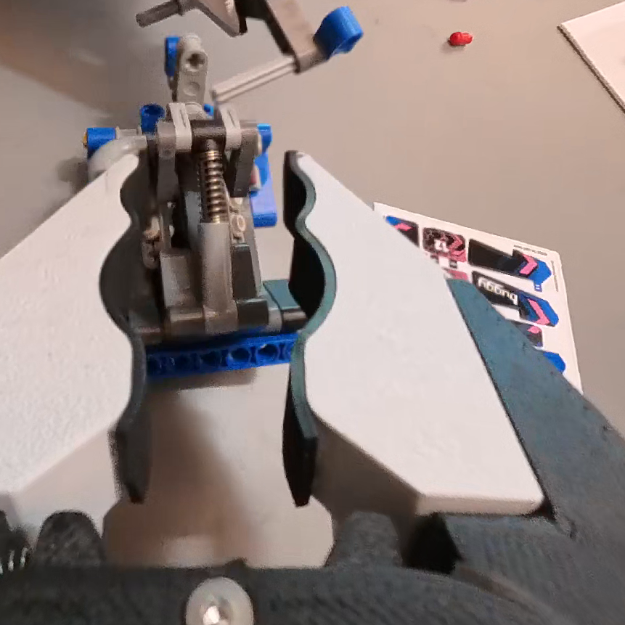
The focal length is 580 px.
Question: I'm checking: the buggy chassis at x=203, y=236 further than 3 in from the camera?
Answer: Yes

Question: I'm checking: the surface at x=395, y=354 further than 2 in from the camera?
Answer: Yes

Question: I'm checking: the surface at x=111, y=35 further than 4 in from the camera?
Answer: Yes

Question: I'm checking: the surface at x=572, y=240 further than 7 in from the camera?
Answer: Yes

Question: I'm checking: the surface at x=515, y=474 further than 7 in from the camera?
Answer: No

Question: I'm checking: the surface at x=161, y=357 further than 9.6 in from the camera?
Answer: No

